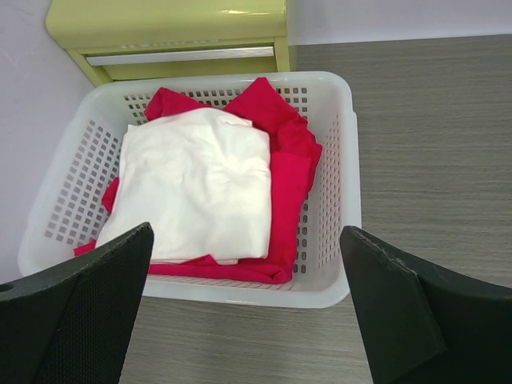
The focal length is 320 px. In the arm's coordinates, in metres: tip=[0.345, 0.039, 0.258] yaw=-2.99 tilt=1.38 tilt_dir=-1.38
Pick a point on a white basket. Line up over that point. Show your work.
White basket: pixel (68, 215)
Going straight down, the gripper lands at: (277, 290)
Gap right in the picture ≈ -0.254 m
Gap up in the picture ≈ 0.101 m
Picture right, in the arm's axes = (cos(yaw), sin(yaw)) = (cos(-2.99), sin(-2.99)) = (-0.989, -0.151)
Picture up, in the arm's axes = (-sin(yaw), cos(yaw)) = (0.151, -0.989)
Move = gap right × picture right + gap up × picture up = -0.254 × (-0.989, -0.151) + 0.101 × (0.151, -0.989) = (0.266, -0.062) m
New position = tip + move = (0.345, 0.039) + (0.266, -0.062) = (0.611, -0.023) m
Length of the move = √(0.266² + (-0.062)²) = 0.273 m
Lined up before moving (within 0.02 m)? 0.273 ≥ 0.02, so no
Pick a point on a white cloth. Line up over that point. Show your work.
White cloth: pixel (194, 171)
Going straight down, the gripper lands at: (277, 290)
Gap right in the picture ≈ -0.097 m
Gap up in the picture ≈ 0.147 m
Picture right, in the arm's axes = (cos(yaw), sin(yaw)) = (cos(-2.99), sin(-2.99)) = (-0.989, -0.151)
Picture up, in the arm's axes = (-sin(yaw), cos(yaw)) = (0.151, -0.989)
Move = gap right × picture right + gap up × picture up = -0.097 × (-0.989, -0.151) + 0.147 × (0.151, -0.989) = (0.118, -0.131) m
New position = tip + move = (0.345, 0.039) + (0.118, -0.131) = (0.463, -0.092) m
Length of the move = √(0.118² + (-0.131)²) = 0.176 m
Lined up before moving (within 0.02 m)? 0.176 ≥ 0.02, so no
